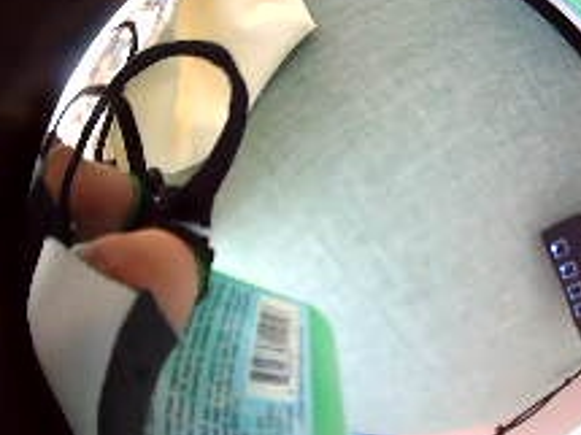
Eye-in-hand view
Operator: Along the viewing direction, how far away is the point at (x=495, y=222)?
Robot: About 9.9 centimetres from the camera.
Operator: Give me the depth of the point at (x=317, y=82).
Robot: I'd estimate 14.5 centimetres.
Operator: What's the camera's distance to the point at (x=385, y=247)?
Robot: I'd say 14.5 centimetres.
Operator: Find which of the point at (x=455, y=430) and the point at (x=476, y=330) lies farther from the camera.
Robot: The point at (x=455, y=430) is farther.
